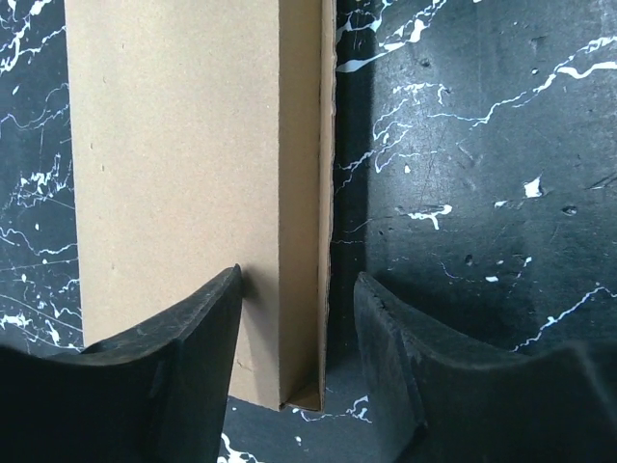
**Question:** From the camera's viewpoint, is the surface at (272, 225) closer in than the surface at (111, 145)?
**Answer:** Yes.

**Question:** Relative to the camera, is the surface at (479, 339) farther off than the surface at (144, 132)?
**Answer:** No.

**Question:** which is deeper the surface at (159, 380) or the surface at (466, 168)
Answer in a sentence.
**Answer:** I think the surface at (466, 168).

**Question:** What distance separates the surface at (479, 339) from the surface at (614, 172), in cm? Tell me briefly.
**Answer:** Around 7.0 cm, point to point.

